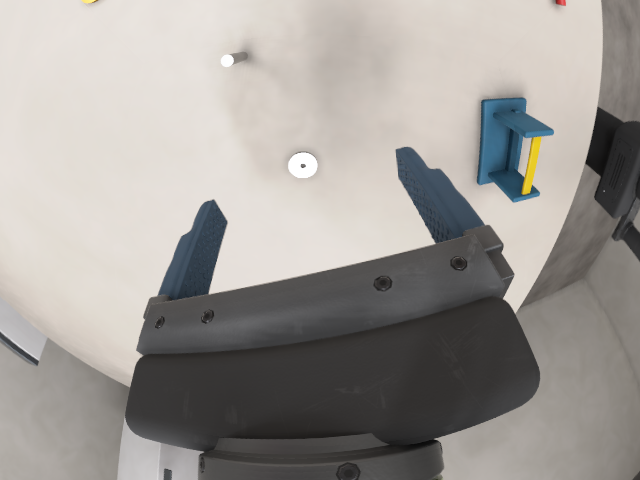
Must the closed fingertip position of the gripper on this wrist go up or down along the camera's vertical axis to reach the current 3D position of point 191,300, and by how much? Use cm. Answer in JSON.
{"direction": "down", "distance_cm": 5.1}

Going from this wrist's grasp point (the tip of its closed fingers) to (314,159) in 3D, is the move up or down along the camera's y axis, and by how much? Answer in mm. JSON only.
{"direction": "up", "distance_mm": 41}

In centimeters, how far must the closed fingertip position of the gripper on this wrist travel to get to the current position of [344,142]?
9.8

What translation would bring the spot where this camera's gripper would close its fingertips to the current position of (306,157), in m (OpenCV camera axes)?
(-0.003, -0.043, 0.077)

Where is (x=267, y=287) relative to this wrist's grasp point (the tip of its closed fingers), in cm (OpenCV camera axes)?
(-0.6, 4.5, -7.9)

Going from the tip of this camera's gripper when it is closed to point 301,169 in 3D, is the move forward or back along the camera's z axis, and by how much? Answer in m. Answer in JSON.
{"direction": "forward", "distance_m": 0.085}

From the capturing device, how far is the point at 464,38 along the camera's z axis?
6.06 inches

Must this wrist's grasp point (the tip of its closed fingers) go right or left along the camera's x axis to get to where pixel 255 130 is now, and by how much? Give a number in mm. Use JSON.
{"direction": "left", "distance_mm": 47}

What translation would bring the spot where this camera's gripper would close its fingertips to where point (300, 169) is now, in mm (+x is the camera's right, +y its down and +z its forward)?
(-9, -34, 85)

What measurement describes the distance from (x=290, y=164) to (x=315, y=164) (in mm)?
23

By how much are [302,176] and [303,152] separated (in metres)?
0.024

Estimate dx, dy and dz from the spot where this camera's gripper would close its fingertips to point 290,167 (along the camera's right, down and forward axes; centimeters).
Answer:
(-1.8, -3.5, 8.3)

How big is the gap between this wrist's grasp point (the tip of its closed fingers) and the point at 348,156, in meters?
0.102

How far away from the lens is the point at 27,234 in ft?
0.817

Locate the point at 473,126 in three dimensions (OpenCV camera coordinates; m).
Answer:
(0.153, -0.113, 0.213)

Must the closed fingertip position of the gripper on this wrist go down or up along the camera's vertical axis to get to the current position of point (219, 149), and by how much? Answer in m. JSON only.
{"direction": "up", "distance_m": 0.051}

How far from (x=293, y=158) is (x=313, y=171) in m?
0.023

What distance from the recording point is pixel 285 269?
33.6 cm

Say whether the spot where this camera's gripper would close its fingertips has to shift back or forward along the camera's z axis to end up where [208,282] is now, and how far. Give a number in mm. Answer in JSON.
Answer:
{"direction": "back", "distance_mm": 26}

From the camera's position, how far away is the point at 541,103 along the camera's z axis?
0.612 ft
